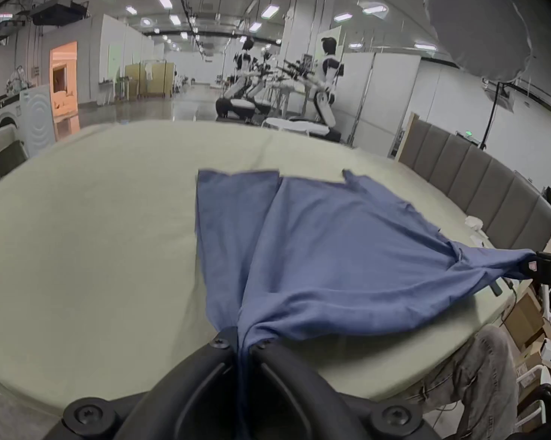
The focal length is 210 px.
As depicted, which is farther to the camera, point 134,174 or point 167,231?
point 134,174

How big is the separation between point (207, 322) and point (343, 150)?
107.0 cm

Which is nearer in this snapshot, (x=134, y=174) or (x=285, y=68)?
(x=134, y=174)

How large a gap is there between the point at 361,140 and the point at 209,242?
3569 mm

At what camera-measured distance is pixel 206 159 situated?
53.7cm

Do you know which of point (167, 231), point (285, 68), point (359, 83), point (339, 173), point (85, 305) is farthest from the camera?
point (359, 83)

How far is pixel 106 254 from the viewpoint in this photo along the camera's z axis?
0.717 ft

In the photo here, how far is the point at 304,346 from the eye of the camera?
0.557 feet

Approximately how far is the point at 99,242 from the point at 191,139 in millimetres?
547

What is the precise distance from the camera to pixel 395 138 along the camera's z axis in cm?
251.8

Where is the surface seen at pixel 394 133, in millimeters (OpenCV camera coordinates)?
(1648, -1187, 2508)

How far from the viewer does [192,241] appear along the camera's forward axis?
0.280 meters

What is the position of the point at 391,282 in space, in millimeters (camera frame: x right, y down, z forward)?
(176, 89, 283)

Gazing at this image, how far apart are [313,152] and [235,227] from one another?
2.146 ft

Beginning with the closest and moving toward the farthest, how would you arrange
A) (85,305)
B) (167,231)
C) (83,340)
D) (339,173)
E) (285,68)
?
(83,340) < (85,305) < (167,231) < (339,173) < (285,68)

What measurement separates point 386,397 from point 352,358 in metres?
0.074

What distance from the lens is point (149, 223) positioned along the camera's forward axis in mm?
287

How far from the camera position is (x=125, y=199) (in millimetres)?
323

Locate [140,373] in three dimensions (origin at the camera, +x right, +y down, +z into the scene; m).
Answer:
(-0.115, 0.136, 0.128)

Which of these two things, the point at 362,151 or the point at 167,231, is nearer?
the point at 167,231

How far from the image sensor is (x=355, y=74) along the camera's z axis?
3.114 m

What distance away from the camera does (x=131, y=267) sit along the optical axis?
217 millimetres

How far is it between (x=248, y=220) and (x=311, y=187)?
21.0cm
